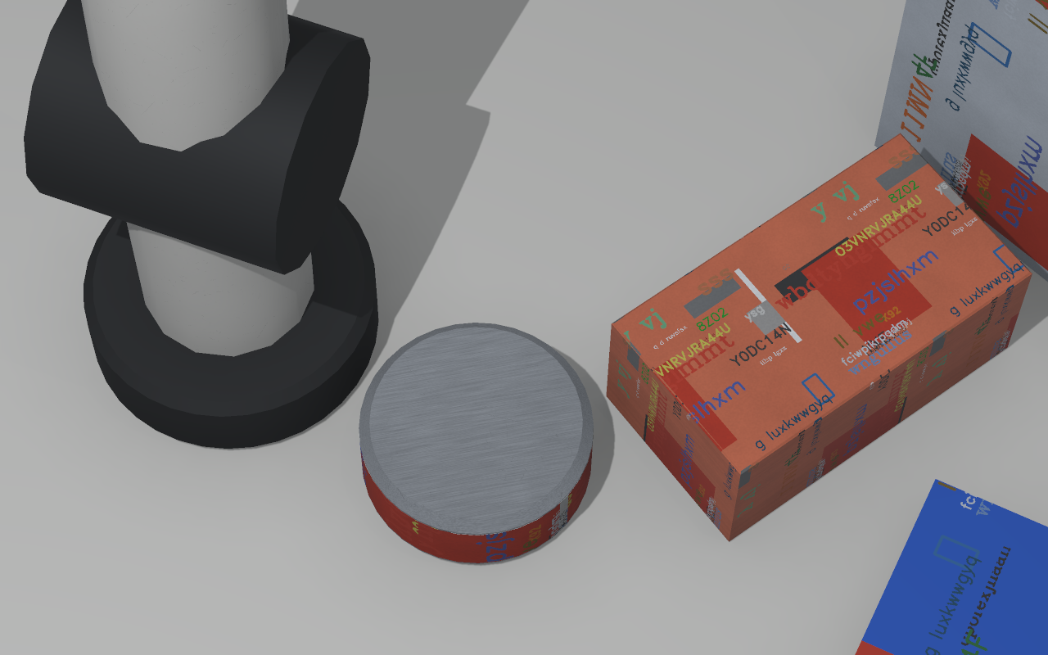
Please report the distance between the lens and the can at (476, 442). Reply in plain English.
Somewhere near 103.6 cm.
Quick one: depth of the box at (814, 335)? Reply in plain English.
Around 103.0 cm.
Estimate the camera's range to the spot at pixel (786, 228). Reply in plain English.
105.0 cm, roughly.
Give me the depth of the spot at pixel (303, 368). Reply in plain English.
It's 105.0 cm away.
